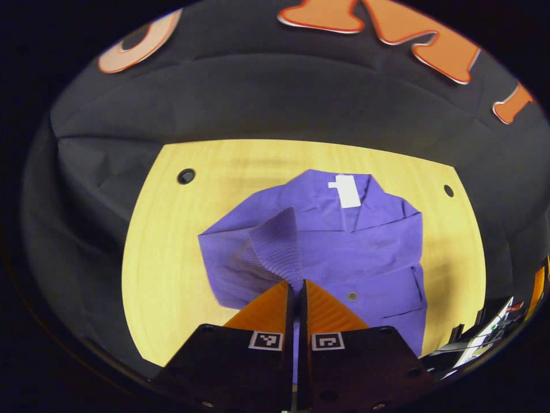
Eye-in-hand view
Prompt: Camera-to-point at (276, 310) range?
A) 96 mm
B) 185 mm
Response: A

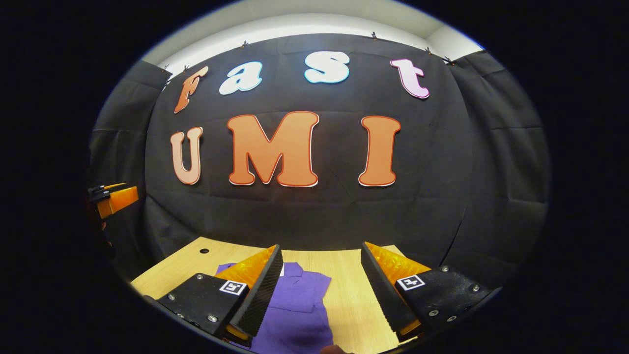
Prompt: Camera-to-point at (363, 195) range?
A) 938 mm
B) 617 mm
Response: B

